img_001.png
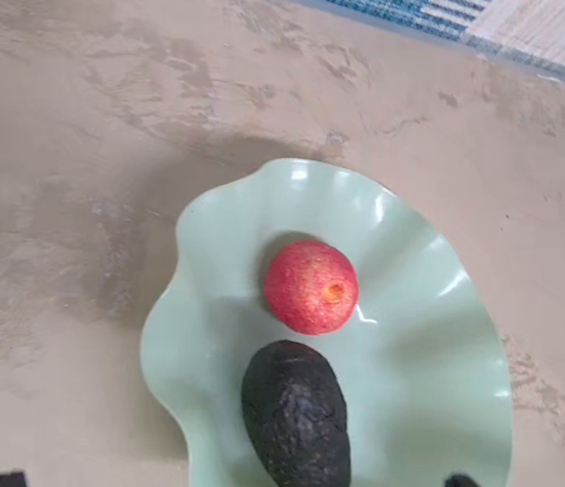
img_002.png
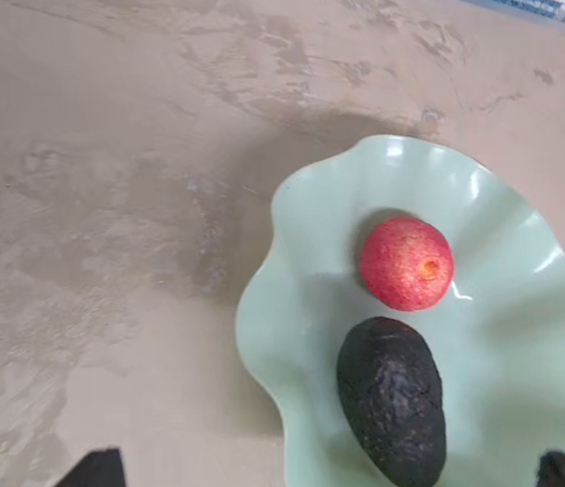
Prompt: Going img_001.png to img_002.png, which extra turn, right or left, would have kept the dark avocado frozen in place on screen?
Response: right

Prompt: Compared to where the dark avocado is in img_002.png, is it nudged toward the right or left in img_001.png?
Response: left

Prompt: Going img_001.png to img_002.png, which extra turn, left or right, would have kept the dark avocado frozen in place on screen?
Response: right

